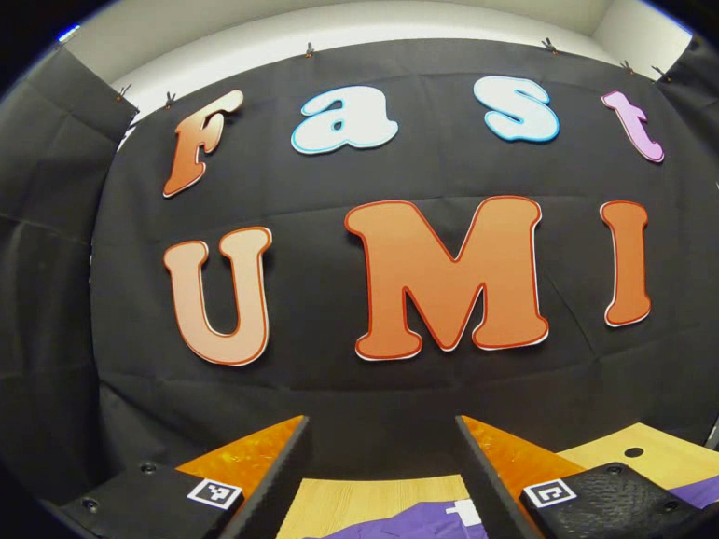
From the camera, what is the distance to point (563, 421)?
0.477 metres

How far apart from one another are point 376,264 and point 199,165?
55.0 cm

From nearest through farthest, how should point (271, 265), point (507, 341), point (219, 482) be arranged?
point (219, 482), point (507, 341), point (271, 265)

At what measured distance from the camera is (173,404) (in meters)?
0.588

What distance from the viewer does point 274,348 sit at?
1.885 feet

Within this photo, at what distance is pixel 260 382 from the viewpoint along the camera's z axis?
1.887 ft

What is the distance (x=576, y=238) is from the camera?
49.0cm

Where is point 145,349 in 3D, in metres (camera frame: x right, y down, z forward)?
(-0.570, 0.221, 0.611)

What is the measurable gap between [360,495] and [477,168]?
0.859m

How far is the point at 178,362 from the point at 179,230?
1.197 feet

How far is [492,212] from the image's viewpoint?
0.512 metres

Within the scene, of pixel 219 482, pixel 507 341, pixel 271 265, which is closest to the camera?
pixel 219 482

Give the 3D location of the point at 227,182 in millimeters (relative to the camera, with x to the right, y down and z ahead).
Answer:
(-313, -237, 631)

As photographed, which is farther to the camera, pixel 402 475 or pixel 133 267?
pixel 133 267

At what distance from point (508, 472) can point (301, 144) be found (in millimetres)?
694

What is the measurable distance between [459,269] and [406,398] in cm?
30.9

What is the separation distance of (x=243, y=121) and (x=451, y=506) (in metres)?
1.127

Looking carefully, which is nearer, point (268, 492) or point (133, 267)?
point (268, 492)

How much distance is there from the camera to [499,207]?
0.510m

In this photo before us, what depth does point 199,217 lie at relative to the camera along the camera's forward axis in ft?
2.076

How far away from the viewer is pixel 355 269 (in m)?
0.563

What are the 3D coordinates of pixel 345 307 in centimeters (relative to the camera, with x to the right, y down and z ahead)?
(-2.7, 8.1, 56.1)
